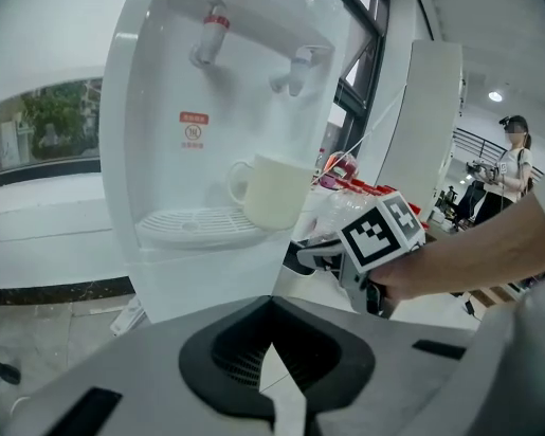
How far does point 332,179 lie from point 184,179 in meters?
1.00

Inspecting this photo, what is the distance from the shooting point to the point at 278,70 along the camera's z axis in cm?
18.2

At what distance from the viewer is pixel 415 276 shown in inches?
5.70

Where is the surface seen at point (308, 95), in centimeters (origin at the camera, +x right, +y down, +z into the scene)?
(5.8, -19.6, 21.7)

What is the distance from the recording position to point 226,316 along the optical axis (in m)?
0.08

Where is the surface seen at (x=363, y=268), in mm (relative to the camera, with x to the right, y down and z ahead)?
(107, 59, 170)

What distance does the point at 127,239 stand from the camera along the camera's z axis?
0.15 m

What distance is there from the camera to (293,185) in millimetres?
187

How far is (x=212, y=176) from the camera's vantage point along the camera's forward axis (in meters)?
0.21

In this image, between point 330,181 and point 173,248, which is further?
point 330,181

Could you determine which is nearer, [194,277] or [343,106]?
[194,277]

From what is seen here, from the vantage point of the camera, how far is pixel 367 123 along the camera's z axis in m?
1.15

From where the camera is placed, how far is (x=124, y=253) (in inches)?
6.13

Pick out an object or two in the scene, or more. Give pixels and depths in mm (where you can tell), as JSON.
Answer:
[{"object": "cream cup", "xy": [274, 191], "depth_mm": 189}, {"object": "red tap", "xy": [210, 36]}, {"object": "drip tray", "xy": [192, 225], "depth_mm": 186}, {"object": "water dispenser", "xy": [218, 106]}]

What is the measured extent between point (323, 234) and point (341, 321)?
908 millimetres

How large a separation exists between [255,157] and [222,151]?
49 mm

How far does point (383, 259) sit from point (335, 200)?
719 millimetres

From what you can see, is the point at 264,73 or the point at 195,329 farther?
the point at 264,73
